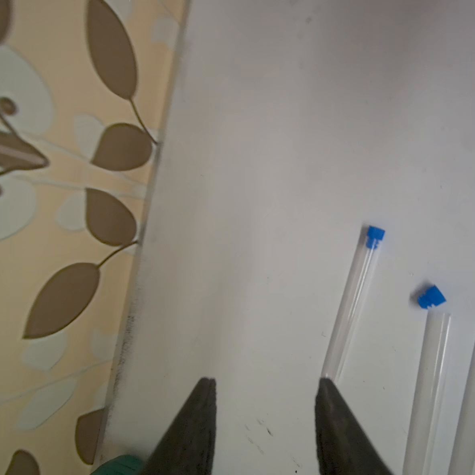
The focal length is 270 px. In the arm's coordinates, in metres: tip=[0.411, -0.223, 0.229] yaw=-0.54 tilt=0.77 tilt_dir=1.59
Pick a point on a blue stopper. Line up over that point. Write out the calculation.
Blue stopper: at (375, 235)
Where the gripper would land: (360, 323)
Gap right in the image: about 0.020 m
Gap up in the image: about 0.085 m
Image right, in the arm's axes = (cos(yaw), sin(yaw)) = (cos(-0.54), sin(-0.54)) = (0.858, -0.514)
Image up, in the arm's axes = (-sin(yaw), cos(yaw)) = (0.514, 0.858)
Move = gap right * image right + gap up * image up = 0.020 * (0.858, -0.514) + 0.085 * (0.514, 0.858) = (0.061, 0.063) m
New position = tip + move = (0.411, -0.223) + (0.061, 0.063) = (0.472, -0.160) m
Distance to move = sqrt(0.061^2 + 0.063^2) = 0.088 m
Lined up before the move (within 0.02 m)? 0.088 >= 0.02, so no
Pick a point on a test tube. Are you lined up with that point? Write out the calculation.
Test tube: at (364, 261)
Where the gripper would land: (360, 323)
Gap right in the image: about 0.008 m
Gap up in the image: about 0.060 m
Image right, in the arm's axes = (cos(yaw), sin(yaw)) = (cos(-0.54), sin(-0.54)) = (0.858, -0.514)
Image up, in the arm's axes = (-sin(yaw), cos(yaw)) = (0.514, 0.858)
Move = gap right * image right + gap up * image up = 0.008 * (0.858, -0.514) + 0.060 * (0.514, 0.858) = (0.038, 0.047) m
New position = tip + move = (0.411, -0.223) + (0.038, 0.047) = (0.449, -0.176) m
Distance to move = sqrt(0.038^2 + 0.047^2) = 0.060 m
Lined up (within 0.02 m)? 0.060 >= 0.02, so no
